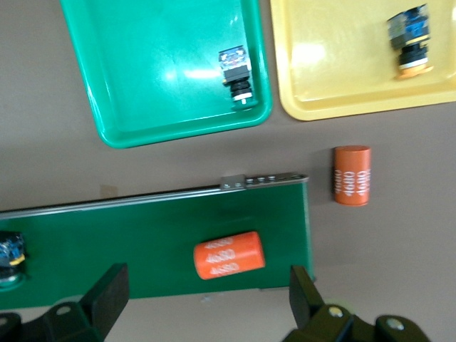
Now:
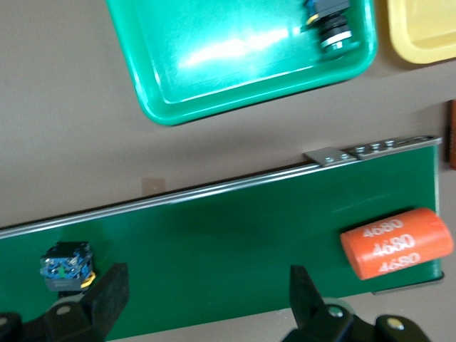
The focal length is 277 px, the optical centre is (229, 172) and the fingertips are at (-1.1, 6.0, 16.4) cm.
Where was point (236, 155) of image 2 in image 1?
[172, 174]
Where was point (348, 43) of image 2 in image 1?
[249, 100]
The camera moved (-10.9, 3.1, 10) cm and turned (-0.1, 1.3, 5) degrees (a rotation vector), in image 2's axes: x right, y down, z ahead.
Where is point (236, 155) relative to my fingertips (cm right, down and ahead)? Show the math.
Match in image 1: (172, 174)
Lens distortion: small
Without the rotation = (172, 174) rotated by (0.1, -1.3, -5) degrees = (166, 179)
Disparity in x = 166 - 236 = -70 px
Pixels from centre = 166 - 229 = -63 px
Depth = (focal length × move right - pixels from centre × move ahead) / disparity = (277 × (-10.9) - (-63) × 10) / (-70) = (-3019.3 - (-630)) / (-70) = -2389.3 / (-70) = 34.1 cm
Right of the camera = (x - centre x) × depth / focal length = (236 - 229) × 34.1 / 277 = 0.9 cm
Down from the camera = (y - centre y) × depth / focal length = (155 - 172) × 34.1 / 277 = -2.1 cm
Offset = (right, down, depth) - fingertips = (0.9, -2.1, 34.1) - (-1.1, 6.0, 16.4) = (2.0, -8.1, 17.7) cm
Between the fingers? no
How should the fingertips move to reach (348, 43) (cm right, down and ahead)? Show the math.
Match in image 1: (249, 100)
Lens distortion: small
Without the rotation = (249, 100) rotated by (0.1, -1.3, -5) degrees = (236, 98)
Disparity in x = 236 - 348 = -112 px
Pixels from centre = 236 - 229 = 7 px
Depth = (focal length × move right - pixels from centre × move ahead) / disparity = (277 × (-10.9) - 7 × 10) / (-112) = (-3019.3 - 70) / (-112) = -3089.3 / (-112) = 27.6 cm
Right of the camera ≈ 11.9 cm
Down from the camera ≈ -13.0 cm
Offset = (right, down, depth) - fingertips = (11.9, -13.0, 27.6) - (-1.1, 6.0, 16.4) = (13.0, -19.0, 11.2) cm
Between the fingers? no
